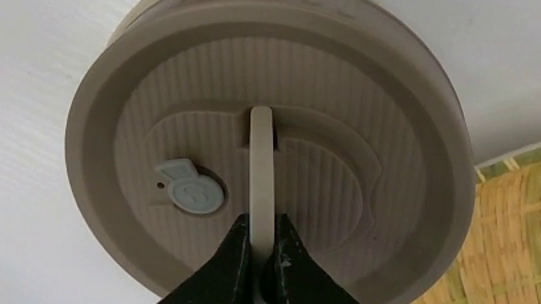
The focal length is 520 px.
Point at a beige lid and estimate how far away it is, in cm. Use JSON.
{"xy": [279, 32], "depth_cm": 12.2}
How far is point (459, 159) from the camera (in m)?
0.132
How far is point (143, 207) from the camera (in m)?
0.160
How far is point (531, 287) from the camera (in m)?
0.284
